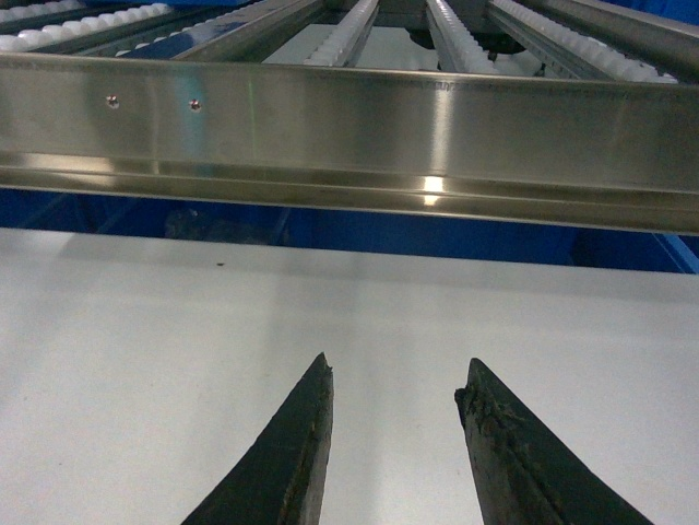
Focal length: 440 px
Prompt: Which is further off, the spot at pixel (268,395) or the spot at pixel (323,290)? Return JSON.
Response: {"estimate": "spot at pixel (323,290)"}

Prompt: What's the camera's distance to the spot at pixel (440,326) in cm? No need to be exact. Return JSON.
Response: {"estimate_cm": 36}

Prompt: What's the distance between the spot at pixel (243,331) and the spot at pixel (268,395) in cm? No need to be exact. Return JSON.
Response: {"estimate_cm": 6}

